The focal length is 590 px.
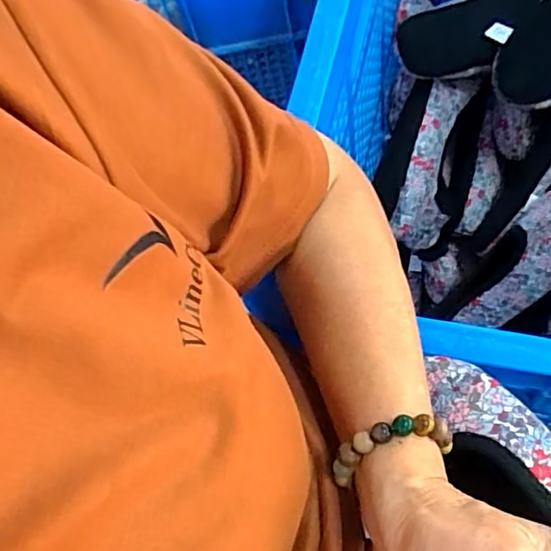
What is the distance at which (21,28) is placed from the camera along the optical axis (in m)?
0.21

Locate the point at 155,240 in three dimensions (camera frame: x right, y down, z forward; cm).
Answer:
(-3.8, -0.9, 21.7)

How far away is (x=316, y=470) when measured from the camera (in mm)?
276

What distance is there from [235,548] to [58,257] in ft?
0.37

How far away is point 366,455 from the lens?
25.0 centimetres

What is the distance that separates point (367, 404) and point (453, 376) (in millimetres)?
85

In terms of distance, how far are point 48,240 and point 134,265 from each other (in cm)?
2.8

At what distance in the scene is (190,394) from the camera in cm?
21.0

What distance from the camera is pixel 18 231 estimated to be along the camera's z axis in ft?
0.61

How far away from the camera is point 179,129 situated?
0.26 metres

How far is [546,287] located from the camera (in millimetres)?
616

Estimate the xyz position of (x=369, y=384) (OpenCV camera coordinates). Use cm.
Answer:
(4.4, 5.2, 26.8)

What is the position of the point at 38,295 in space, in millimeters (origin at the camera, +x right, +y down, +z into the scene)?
(-66, 9, 188)

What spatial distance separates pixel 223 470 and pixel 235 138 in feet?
0.48

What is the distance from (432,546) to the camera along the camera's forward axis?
0.20 meters

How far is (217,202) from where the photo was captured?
27.9cm
